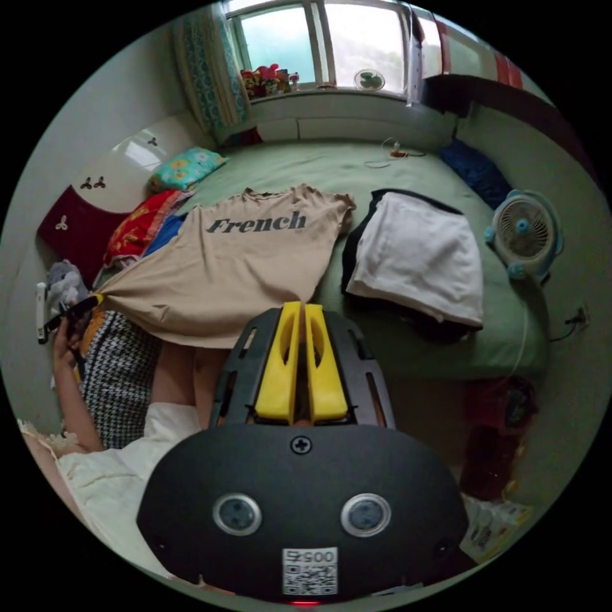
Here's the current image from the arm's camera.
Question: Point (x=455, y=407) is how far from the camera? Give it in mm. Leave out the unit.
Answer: 686

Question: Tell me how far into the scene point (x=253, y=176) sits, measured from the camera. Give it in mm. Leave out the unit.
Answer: 835

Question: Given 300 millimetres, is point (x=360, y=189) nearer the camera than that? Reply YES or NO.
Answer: NO.

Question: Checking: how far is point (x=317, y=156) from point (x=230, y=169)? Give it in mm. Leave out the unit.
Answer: 640

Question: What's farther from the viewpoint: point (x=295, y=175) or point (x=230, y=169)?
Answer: point (x=230, y=169)

